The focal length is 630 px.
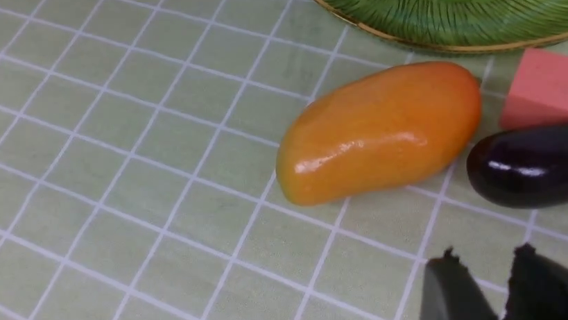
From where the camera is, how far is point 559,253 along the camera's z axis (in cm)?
34.1

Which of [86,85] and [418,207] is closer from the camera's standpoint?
[418,207]

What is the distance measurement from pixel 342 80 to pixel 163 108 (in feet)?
0.400

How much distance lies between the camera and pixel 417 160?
0.332 meters

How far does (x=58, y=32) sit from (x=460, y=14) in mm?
293

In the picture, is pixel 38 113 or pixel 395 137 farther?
pixel 38 113

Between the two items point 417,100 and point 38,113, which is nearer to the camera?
point 417,100

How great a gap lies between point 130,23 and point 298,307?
0.831ft

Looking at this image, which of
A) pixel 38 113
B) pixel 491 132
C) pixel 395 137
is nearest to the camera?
pixel 395 137

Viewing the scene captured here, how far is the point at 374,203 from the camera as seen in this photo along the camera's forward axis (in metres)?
0.368

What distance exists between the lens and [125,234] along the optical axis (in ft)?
1.244

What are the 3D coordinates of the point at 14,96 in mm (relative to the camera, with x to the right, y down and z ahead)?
(-196, -46, 447)

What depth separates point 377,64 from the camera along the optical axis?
1.365ft

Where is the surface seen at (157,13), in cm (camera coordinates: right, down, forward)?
(-9.5, -11.0, 46.8)

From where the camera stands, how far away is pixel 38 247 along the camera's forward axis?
0.383 meters

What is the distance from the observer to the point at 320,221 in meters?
0.367

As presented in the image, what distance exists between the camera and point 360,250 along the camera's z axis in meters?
0.355

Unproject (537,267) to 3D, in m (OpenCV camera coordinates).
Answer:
(0.041, 0.017, 0.105)

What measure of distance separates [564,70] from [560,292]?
28.8cm

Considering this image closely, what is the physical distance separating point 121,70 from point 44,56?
0.067 m

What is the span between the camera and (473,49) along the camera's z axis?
0.366 m

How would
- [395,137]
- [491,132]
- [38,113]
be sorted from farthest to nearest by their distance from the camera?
[38,113] → [491,132] → [395,137]

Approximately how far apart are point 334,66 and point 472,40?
0.289 feet
